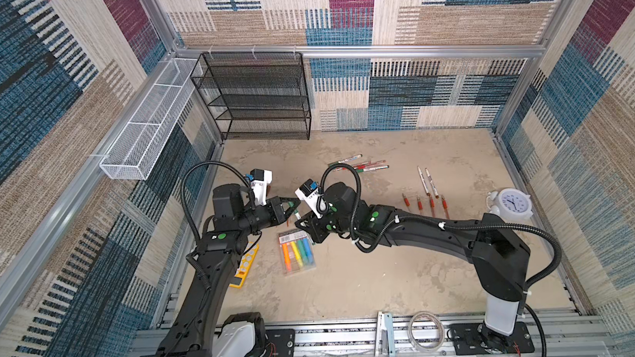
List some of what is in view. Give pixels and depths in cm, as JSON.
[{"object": "black wire mesh shelf", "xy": [249, 96], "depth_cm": 111.3}, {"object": "white wire mesh basket", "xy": [134, 153], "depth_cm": 71.9}, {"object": "metal bracket on rail", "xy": [384, 342], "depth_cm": 73.4}, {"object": "coiled clear cable", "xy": [429, 313], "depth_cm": 77.9}]
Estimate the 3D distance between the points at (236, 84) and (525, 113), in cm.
106.8
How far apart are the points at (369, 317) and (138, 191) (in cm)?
71.6
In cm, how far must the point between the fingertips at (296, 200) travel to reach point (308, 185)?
11.2
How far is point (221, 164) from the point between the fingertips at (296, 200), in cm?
21.5
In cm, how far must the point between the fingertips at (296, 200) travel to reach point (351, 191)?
22.1
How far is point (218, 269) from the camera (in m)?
0.516
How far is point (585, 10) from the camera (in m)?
0.806
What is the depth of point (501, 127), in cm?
122.5
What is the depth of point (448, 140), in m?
1.206
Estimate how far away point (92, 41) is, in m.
0.655
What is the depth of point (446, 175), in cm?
109.3
